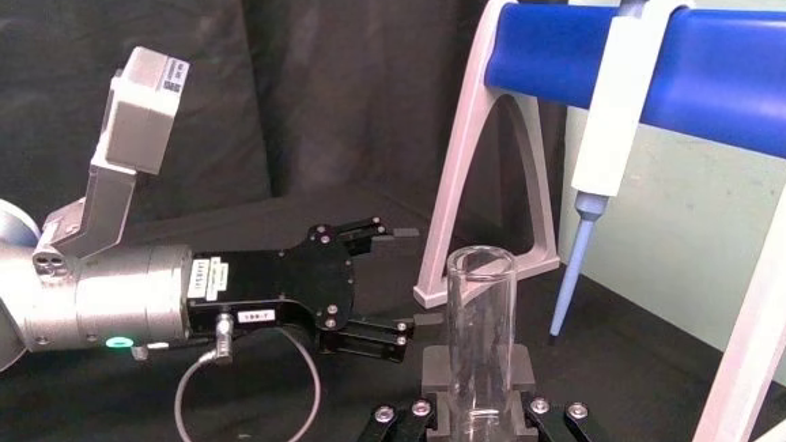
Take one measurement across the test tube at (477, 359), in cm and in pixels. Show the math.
Actual span ≈ 1.6 cm
Edges: (450, 359), (510, 359)
Span in pixels = 510 − 450 = 60 px
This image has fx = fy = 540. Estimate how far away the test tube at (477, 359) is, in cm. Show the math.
Depth = focal length × actual span / span in pixels = 540 × 1.6 / 60 = 14.4 cm
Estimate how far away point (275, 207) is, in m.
0.74
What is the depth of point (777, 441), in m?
0.35
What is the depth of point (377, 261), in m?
0.59
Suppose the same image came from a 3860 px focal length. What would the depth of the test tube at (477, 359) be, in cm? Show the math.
Depth = focal length × actual span / span in pixels = 3860 × 1.6 / 60 = 102.9 cm
